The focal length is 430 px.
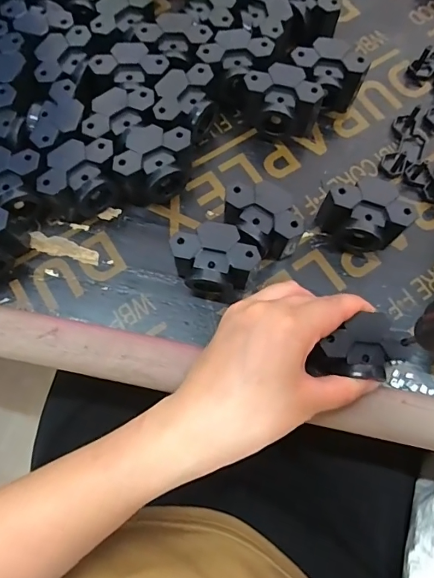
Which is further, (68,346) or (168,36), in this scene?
(168,36)

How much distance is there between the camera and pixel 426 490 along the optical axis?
1.452 ft

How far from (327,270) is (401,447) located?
0.290 metres

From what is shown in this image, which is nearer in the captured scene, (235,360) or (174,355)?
(235,360)

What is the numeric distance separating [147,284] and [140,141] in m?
0.100

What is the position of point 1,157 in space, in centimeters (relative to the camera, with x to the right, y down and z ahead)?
(-14.6, -8.9, 28.9)

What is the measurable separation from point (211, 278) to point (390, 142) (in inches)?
7.64

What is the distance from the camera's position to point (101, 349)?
28.3 centimetres

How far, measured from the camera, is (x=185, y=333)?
298 mm

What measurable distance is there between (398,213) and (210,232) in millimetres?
124

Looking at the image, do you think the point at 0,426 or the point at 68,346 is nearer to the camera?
the point at 68,346

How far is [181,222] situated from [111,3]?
0.181 metres

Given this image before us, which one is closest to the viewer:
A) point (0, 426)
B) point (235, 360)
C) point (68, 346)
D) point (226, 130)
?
point (235, 360)

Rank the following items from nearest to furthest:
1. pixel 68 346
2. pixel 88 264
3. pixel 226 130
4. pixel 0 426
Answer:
pixel 68 346 < pixel 88 264 < pixel 226 130 < pixel 0 426

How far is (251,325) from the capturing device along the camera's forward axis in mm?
233

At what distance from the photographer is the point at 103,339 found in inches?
11.25

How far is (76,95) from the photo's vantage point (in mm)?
304

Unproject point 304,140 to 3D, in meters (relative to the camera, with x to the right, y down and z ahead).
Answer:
(0.070, -0.120, 0.343)

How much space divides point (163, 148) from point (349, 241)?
14.5 centimetres

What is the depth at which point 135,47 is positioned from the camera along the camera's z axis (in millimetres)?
319

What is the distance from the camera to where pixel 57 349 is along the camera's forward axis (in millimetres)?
280

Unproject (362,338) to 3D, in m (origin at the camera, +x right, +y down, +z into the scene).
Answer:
(0.087, 0.030, 0.256)

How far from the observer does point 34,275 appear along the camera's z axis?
1.008ft
